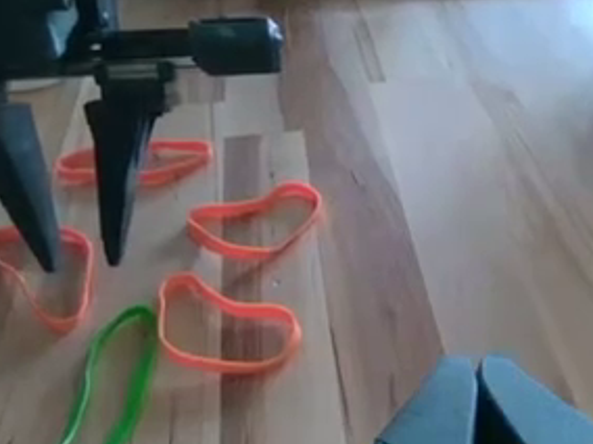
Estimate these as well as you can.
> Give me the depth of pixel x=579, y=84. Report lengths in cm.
41.4 cm
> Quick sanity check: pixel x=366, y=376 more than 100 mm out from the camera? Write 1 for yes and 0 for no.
1
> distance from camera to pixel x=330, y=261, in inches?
12.2 in
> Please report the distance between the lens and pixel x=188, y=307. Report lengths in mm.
296 mm
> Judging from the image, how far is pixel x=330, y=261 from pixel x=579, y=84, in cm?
22.1 cm
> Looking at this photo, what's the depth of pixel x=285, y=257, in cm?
31.5 cm
